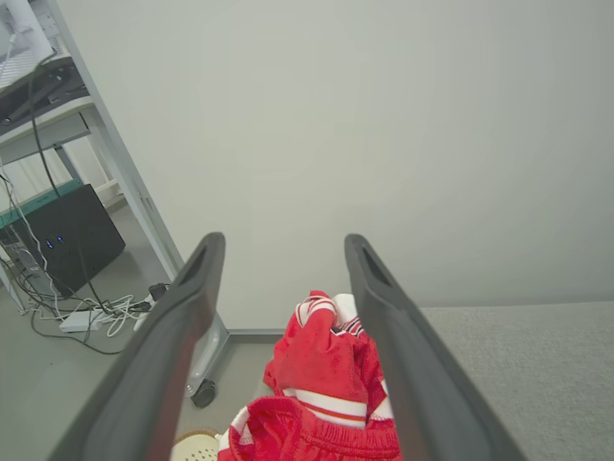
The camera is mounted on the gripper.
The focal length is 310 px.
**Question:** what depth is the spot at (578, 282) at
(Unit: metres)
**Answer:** It's 0.589 m away.

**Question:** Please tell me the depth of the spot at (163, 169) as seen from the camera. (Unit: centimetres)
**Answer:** Depth: 68.9 cm.

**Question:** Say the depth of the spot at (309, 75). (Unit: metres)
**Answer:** The spot at (309, 75) sits about 0.521 m away.

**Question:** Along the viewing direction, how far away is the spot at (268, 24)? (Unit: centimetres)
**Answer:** 49.1 cm, roughly.

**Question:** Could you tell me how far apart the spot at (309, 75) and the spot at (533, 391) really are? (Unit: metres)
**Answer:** Close to 0.507 m.

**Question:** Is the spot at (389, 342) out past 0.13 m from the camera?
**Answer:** no

